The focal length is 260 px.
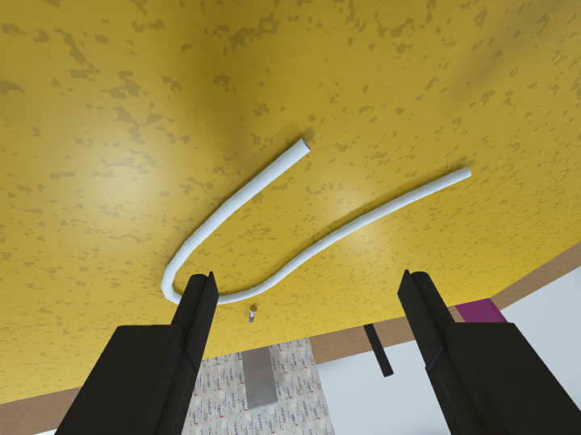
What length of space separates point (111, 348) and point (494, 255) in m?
0.345

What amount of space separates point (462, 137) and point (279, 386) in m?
1.609

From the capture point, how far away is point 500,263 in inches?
12.24

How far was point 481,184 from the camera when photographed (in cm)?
17.4

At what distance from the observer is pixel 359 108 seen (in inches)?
4.31

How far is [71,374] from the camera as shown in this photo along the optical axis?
0.826 ft

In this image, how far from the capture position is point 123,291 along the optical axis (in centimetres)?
16.8

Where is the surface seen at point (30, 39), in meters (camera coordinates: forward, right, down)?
(0.070, -0.069, -0.048)

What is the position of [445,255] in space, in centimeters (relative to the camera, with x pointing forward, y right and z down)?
(25.3, 14.8, 3.7)

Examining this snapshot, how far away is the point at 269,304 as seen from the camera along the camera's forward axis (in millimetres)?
240

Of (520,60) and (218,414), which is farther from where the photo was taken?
(218,414)

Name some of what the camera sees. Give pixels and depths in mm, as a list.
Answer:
- bolt (252,311): 229 mm

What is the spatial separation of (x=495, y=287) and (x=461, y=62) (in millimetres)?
414

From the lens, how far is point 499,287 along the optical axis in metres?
0.401

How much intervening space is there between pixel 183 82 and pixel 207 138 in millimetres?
22

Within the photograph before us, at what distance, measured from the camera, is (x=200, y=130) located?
100 mm

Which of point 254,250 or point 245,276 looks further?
point 245,276

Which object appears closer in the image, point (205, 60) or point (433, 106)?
point (205, 60)
